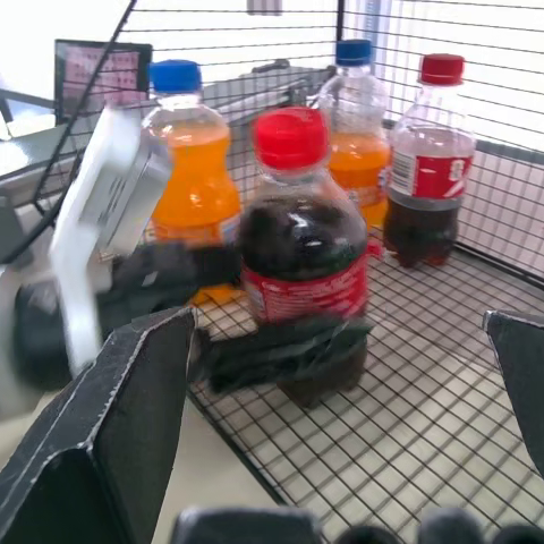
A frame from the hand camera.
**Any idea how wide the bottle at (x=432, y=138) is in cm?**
5.7

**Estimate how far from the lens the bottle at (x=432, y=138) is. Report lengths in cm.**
31.6

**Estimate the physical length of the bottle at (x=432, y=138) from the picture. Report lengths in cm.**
15.1

